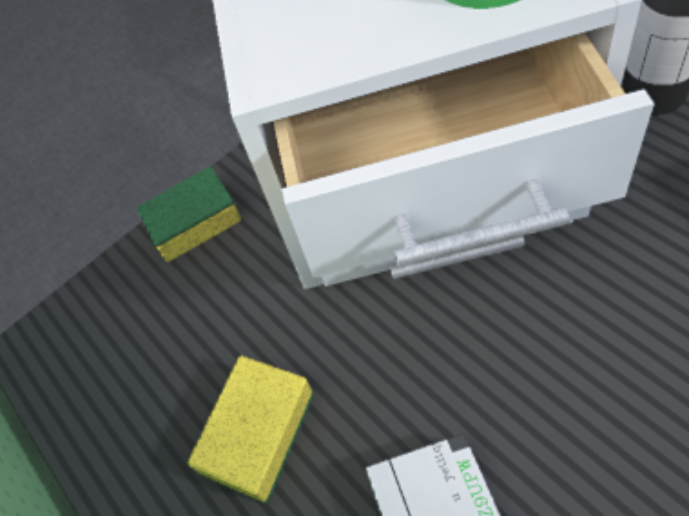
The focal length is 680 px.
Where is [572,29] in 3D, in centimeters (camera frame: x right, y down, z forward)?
(13.9, -14.1, 43.2)

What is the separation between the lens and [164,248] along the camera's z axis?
2.108 feet

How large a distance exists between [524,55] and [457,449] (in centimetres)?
31.3

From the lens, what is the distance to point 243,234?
665 mm

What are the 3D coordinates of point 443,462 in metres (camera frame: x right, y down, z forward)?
(0.068, 0.146, 0.497)

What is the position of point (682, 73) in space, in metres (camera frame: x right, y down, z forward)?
(0.292, -0.162, 0.620)

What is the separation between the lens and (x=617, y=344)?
0.556 metres

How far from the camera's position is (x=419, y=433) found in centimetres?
54.1

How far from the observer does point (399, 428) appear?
0.545 m

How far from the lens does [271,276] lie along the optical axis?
2.084ft

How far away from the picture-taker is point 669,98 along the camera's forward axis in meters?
0.646

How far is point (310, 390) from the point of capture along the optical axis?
55.8cm

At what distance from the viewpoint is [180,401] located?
0.583m
